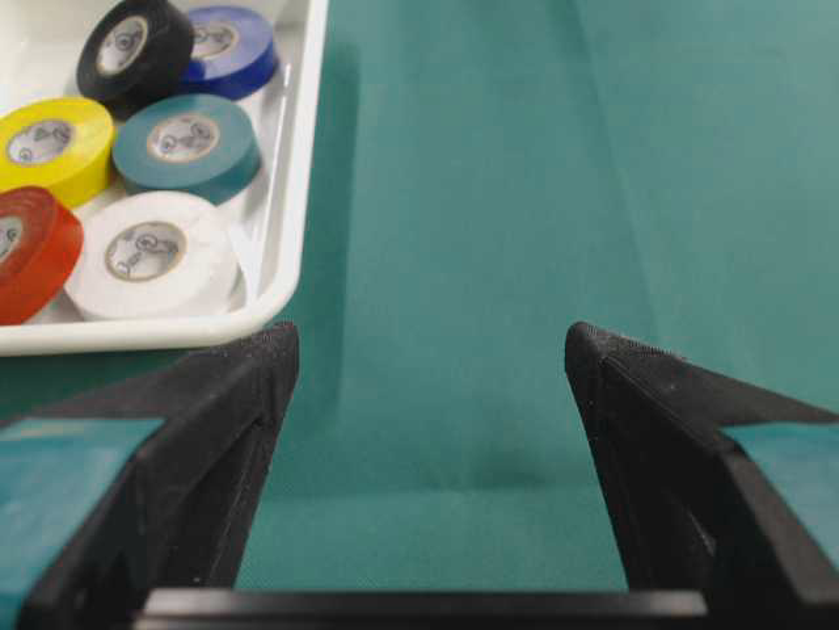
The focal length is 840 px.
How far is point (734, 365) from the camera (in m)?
0.344
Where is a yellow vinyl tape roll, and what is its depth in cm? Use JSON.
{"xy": [57, 143], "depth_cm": 45.1}
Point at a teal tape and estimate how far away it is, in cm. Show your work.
Position in the image: (190, 143)
Edge pixels: (118, 136), (258, 155)
Size in the image = √((258 - 118)² + (155 - 136)²) = 141 px
Actual size ≈ 7.4 cm
Distance = focal length · actual size / size in the image = 840 · 7.4 / 141 = 44.1 cm
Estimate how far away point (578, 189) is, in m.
0.415
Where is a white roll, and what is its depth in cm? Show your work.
Position in the image: (159, 259)
Edge pixels: (80, 257), (234, 252)
Size in the image = √((234 - 80)² + (257 - 252)²) = 154 px
Actual size ≈ 6.9 cm
Distance = focal length · actual size / size in the image = 840 · 6.9 / 154 = 37.6 cm
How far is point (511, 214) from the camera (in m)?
0.407
